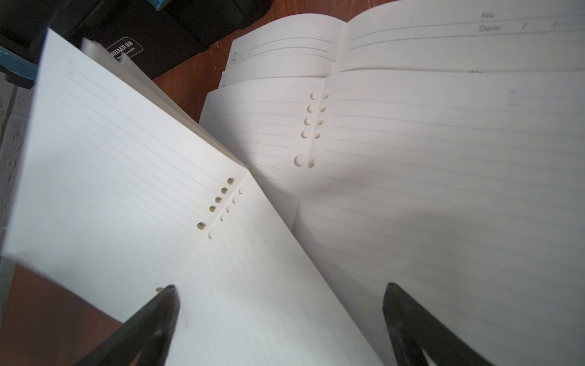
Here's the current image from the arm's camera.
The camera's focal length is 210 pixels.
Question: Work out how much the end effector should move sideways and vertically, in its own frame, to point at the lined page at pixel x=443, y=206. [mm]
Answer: 87 mm right, 26 mm up

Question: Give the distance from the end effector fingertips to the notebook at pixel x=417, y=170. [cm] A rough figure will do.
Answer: 10 cm

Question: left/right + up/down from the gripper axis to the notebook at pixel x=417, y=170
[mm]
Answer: 78 mm right, 39 mm up

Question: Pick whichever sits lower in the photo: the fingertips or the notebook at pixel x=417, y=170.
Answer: the fingertips

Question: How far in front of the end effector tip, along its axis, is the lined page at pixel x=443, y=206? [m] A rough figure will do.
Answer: 0.03 m

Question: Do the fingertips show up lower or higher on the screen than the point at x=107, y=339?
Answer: higher

